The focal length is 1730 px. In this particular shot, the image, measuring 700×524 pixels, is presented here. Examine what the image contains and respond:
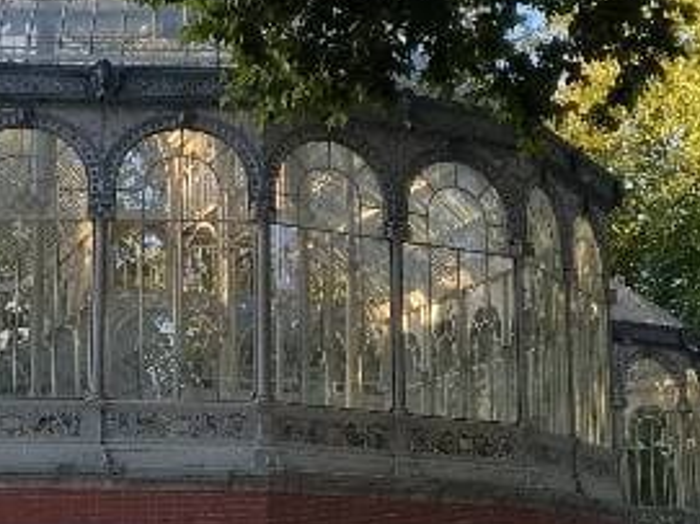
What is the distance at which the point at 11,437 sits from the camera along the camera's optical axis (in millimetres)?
20331

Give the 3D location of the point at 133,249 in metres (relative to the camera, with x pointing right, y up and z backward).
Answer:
(-2.65, 0.16, -21.10)

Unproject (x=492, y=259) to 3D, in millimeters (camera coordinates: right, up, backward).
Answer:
(1857, 36, -23595)

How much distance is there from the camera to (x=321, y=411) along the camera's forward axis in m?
21.3

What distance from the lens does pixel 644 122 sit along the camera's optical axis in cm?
4613

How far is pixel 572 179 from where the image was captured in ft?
84.6

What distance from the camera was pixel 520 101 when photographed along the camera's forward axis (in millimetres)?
11430

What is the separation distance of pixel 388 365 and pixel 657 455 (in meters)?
13.6

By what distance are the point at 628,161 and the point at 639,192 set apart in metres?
1.17

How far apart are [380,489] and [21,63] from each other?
22.6 ft

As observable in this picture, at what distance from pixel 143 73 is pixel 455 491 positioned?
21.4ft

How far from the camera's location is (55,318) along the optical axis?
20832 millimetres

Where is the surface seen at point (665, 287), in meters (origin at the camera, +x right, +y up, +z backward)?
(7.82, -0.65, -45.18)

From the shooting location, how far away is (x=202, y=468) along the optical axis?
2044 cm

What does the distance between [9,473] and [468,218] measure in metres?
7.17

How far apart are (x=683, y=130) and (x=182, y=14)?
24.4 metres

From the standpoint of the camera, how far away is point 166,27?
2346 cm

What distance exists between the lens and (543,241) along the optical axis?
24.7m
